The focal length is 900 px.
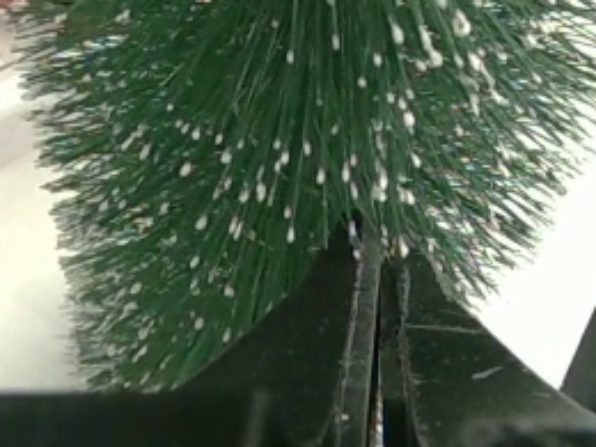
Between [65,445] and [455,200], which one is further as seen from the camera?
[455,200]

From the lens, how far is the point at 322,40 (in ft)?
0.414

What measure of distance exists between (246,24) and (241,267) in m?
0.045

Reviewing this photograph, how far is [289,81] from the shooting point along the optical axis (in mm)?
131

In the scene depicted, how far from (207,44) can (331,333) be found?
0.054m

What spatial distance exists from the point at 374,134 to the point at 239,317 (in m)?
0.045

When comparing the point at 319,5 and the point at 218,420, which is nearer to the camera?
the point at 218,420

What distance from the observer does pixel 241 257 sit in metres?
0.154

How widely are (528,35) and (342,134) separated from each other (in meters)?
0.034

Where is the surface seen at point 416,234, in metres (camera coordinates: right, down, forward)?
(0.020, 0.002, 0.152)

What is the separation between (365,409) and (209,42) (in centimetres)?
6.8

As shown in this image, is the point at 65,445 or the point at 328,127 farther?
the point at 328,127

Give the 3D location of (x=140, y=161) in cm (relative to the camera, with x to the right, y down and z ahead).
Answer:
(-2.5, -1.0, 14.8)

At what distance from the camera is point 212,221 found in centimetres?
15.2

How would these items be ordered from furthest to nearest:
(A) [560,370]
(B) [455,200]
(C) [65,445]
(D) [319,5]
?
1. (A) [560,370]
2. (B) [455,200]
3. (D) [319,5]
4. (C) [65,445]

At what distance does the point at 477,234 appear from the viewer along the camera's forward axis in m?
0.160

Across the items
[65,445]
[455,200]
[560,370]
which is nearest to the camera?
[65,445]

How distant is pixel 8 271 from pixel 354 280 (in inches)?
11.95

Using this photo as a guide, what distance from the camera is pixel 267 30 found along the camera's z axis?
5.01 inches

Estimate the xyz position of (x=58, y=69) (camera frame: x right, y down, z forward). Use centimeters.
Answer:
(-3.7, -2.4, 14.2)

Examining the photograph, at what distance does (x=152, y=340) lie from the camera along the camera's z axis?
17.0 cm

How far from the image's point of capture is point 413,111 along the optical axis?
0.137 m

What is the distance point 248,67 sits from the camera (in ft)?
0.430
